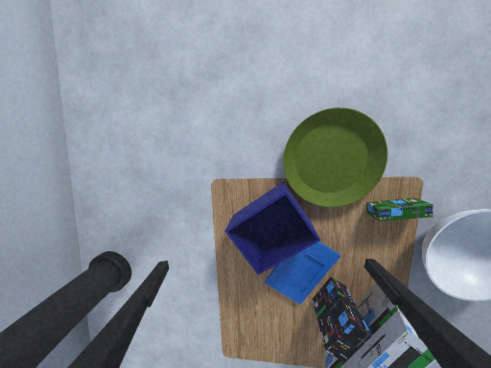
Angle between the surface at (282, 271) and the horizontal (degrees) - 0 degrees
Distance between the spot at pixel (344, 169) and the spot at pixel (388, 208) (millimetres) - 87 millimeters
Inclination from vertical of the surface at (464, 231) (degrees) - 89 degrees
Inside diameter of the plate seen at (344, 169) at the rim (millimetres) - 158 millimeters
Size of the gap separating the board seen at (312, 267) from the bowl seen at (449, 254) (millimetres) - 117 millimeters
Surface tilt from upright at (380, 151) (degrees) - 51 degrees
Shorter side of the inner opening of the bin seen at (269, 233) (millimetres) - 83 millimeters
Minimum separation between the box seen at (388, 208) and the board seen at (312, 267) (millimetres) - 90 millimeters
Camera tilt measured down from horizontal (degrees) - 76 degrees
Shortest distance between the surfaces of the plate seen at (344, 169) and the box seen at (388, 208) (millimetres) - 19 millimeters
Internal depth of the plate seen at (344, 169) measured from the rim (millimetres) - 16 millimeters
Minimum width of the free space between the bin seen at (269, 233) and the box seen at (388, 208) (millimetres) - 96 millimeters
